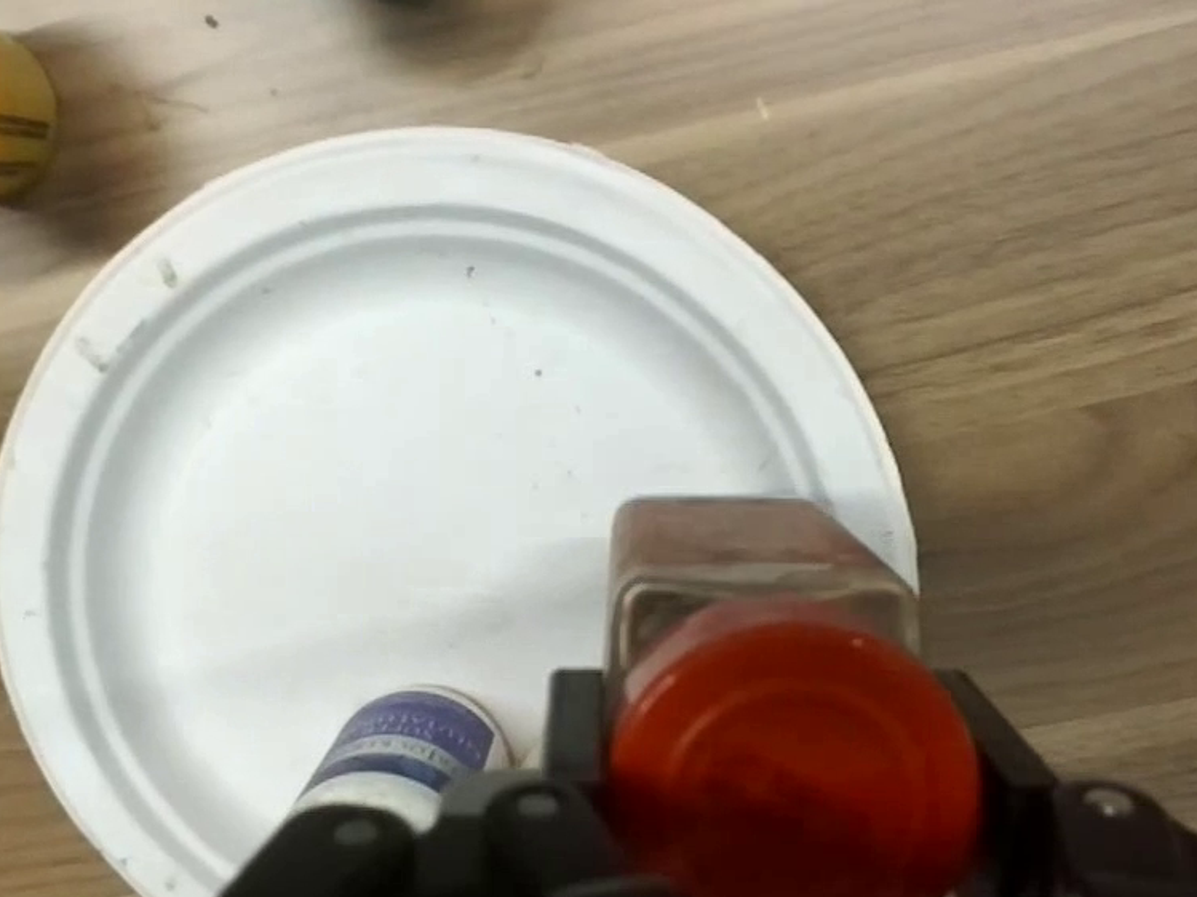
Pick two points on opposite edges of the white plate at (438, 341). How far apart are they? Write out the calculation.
Real size: about 15.1 cm
Edges: (254, 164), (530, 743)
Size in the image = sqrt((530 - 254)^2 + (743 - 164)^2) = 641 px
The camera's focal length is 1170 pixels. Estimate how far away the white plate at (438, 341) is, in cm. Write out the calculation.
Depth = focal length * real size / size in the image = 1170 * 15.1 / 641 = 27.6 cm
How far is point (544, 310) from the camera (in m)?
0.270
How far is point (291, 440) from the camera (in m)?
0.284
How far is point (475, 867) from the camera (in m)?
0.122
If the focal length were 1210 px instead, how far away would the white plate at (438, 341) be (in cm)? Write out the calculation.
Depth = focal length * real size / size in the image = 1210 * 15.1 / 641 = 28.5 cm
